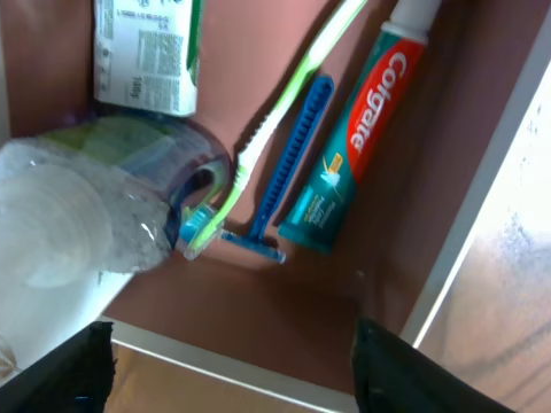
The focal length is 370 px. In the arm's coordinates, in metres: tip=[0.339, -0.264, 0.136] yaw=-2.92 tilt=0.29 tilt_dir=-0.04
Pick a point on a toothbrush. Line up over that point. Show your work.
Toothbrush: at (348, 16)
Spot straight below the gripper: (287, 182)
Error right in the image ≈ 0.023 m
Error up in the image ≈ 0.086 m
Image right, in the arm's axes = (cos(yaw), sin(yaw)) = (cos(-2.92), sin(-2.92)) = (-0.976, -0.220)
Image up, in the arm's axes = (-sin(yaw), cos(yaw)) = (0.220, -0.976)
Move = error right × image right + error up × image up = 0.023 × (-0.976, -0.220) + 0.086 × (0.220, -0.976) = (-0.004, -0.089) m
Target = tip + move = (0.339, -0.264) + (-0.004, -0.089) = (0.335, -0.353) m
Length of the move = √((-0.004)² + (-0.089)²) = 0.089 m
Lined up already (within 0.02 m)? 0.089 ≥ 0.02, so no
